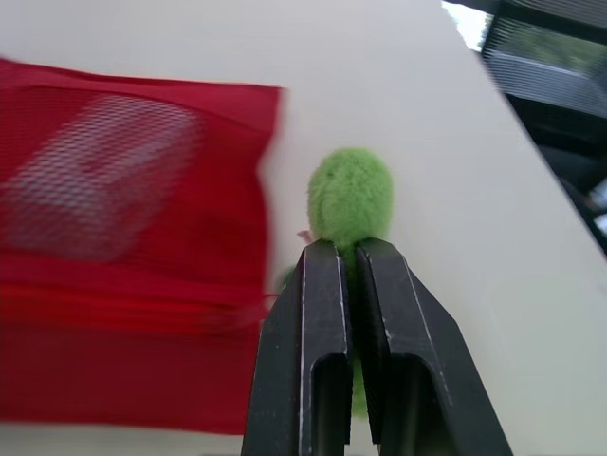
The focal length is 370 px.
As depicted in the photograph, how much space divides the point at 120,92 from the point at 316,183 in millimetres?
162

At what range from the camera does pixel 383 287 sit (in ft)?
0.22

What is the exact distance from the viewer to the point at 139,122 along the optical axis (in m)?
0.18

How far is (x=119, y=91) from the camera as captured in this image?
0.20m

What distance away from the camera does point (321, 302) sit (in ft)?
0.21

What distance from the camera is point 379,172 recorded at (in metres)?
0.10

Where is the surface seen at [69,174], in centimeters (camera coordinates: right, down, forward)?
(-10.1, -2.2, 15.8)

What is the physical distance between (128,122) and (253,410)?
0.17m

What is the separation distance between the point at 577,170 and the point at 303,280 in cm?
96.7

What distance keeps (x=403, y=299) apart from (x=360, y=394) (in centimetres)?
2.7

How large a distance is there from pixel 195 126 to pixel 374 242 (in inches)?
5.59

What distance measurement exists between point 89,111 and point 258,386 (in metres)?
0.18

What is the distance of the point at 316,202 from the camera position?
0.10m

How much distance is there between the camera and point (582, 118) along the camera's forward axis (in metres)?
0.85

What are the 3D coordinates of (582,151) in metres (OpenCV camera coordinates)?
(0.674, -0.178, 0.878)

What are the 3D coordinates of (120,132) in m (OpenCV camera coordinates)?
(-0.088, -0.045, 0.178)

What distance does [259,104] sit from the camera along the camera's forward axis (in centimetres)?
23.0

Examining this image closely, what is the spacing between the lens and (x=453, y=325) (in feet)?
0.21
